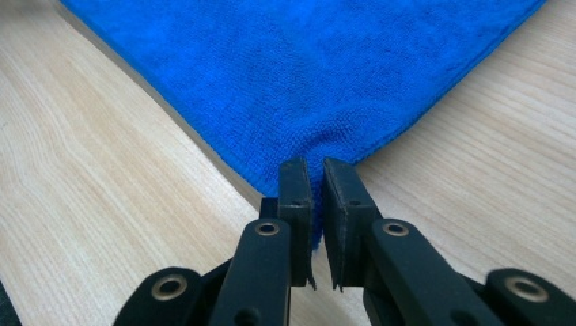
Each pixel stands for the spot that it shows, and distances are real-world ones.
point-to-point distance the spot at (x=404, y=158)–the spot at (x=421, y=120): 0.022 meters
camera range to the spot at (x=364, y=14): 0.180 meters
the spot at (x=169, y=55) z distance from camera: 0.184 meters
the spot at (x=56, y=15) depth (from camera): 0.226 meters
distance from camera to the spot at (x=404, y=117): 0.137 meters
